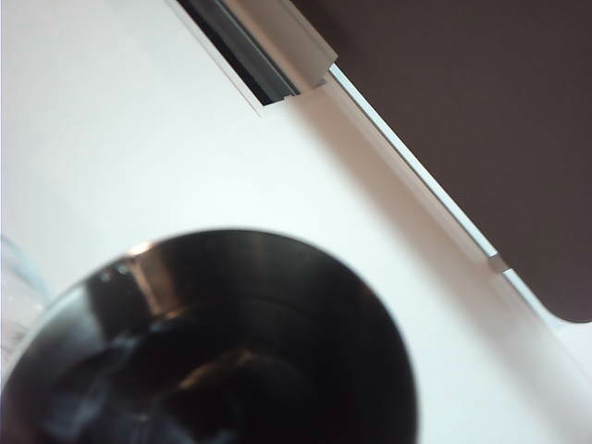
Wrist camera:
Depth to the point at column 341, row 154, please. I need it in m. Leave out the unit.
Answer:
0.505
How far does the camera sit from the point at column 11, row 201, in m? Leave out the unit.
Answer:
0.315
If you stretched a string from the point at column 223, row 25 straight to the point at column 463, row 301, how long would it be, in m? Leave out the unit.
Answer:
0.437
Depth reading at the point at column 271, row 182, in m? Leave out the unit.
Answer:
0.435
